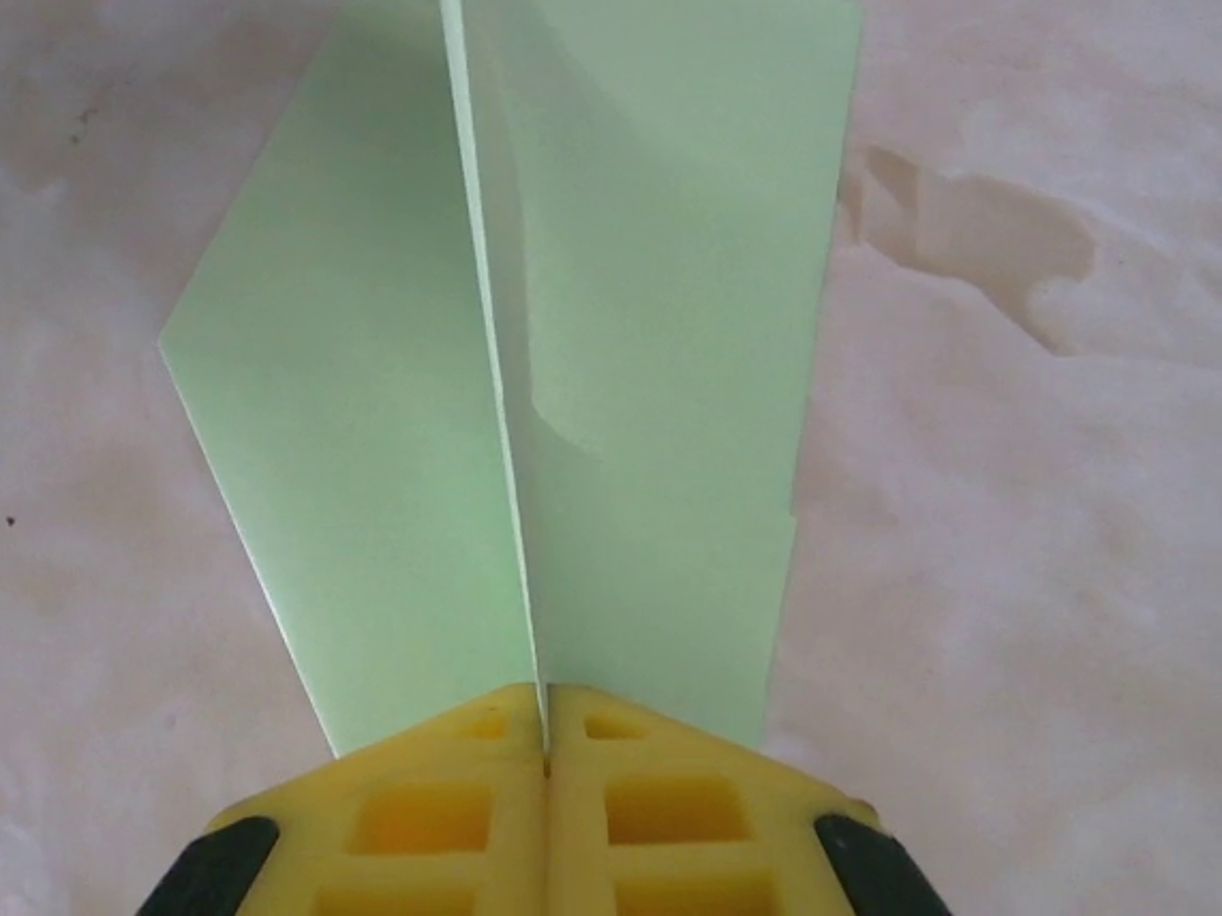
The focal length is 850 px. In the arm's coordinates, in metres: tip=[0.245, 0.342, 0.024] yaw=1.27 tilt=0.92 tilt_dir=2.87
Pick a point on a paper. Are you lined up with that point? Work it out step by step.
Paper: pixel (510, 476)
Where the gripper would land if lowered straight down: (547, 743)
Gap right in the image ≈ -0.004 m
Gap up in the image ≈ 0.034 m
Image right, in the arm's axes = (cos(yaw), sin(yaw)) = (cos(1.27), sin(1.27)) = (0.296, 0.955)
Image up, in the arm's axes = (-sin(yaw), cos(yaw)) = (-0.955, 0.296)
Move = gap right · image right + gap up · image up = -0.004 · (0.296, 0.955) + 0.034 · (-0.955, 0.296) = (-0.034, 0.006) m
Target = tip + move = (0.245, 0.342) + (-0.034, 0.006) = (0.211, 0.348) m
Distance to move = √((-0.034)² + 0.006²) = 0.035 m
Lined up (within 0.02 m)? 0.035 ≥ 0.02, so no
